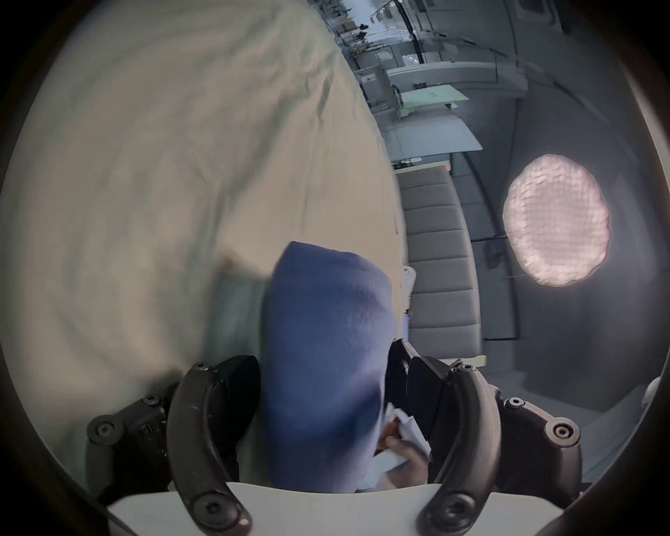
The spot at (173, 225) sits 6 cm from the camera.
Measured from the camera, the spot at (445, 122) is 246 cm away.
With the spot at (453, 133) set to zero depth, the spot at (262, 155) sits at -217 cm.
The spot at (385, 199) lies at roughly 58 cm from the camera.
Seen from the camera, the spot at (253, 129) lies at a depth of 10 cm.
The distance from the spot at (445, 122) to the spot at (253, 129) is 390 cm.
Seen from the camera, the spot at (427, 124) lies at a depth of 259 cm.
